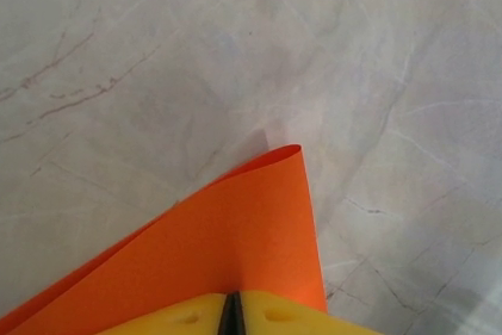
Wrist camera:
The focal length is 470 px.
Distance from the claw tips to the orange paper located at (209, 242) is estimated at 0.8 inches.
